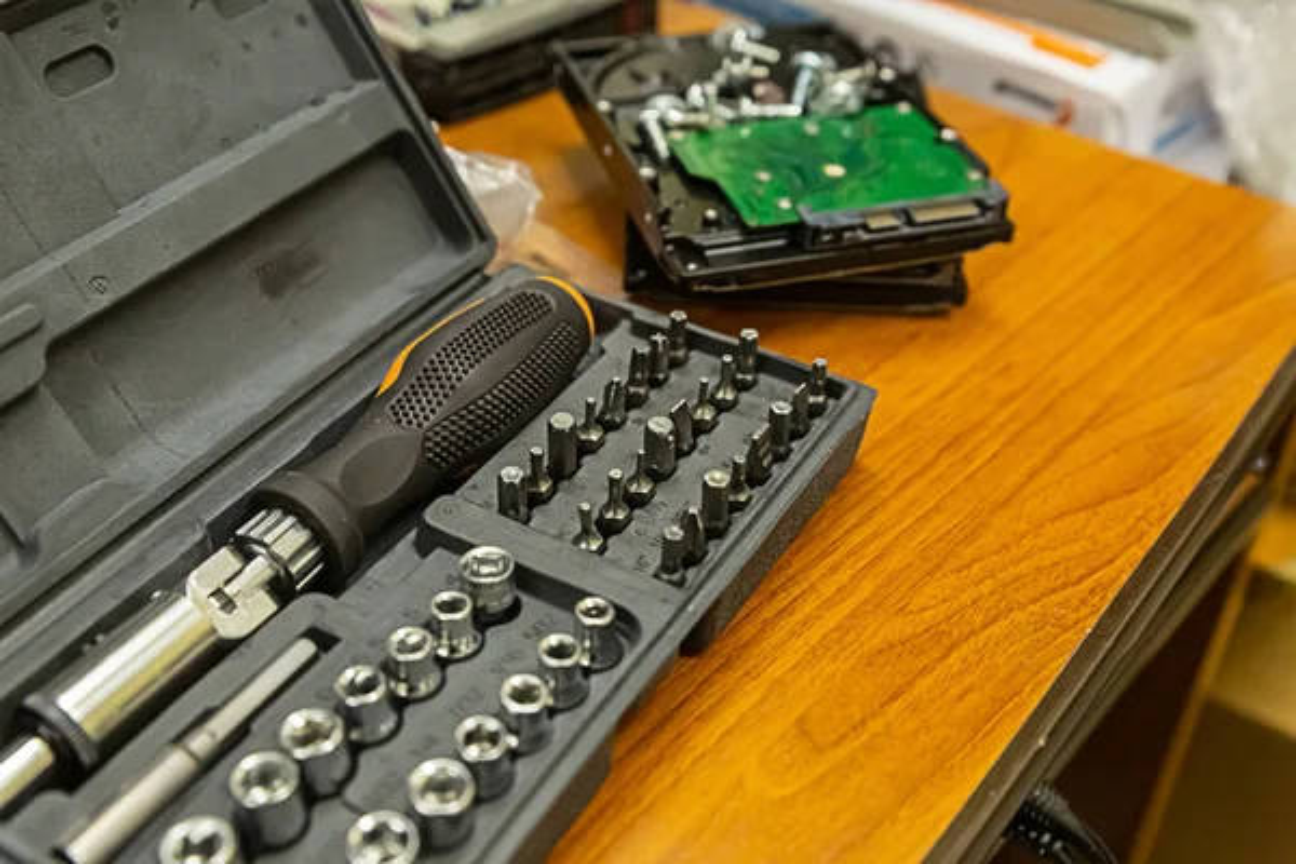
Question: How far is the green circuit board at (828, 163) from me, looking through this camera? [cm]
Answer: 64.7 centimeters

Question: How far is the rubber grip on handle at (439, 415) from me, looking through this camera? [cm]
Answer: 52.8 centimeters

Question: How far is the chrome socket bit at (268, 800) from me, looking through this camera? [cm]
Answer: 43.3 centimeters

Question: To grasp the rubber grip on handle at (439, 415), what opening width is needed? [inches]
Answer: 1.4 inches

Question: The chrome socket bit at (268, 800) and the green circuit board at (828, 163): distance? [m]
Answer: 0.310 meters

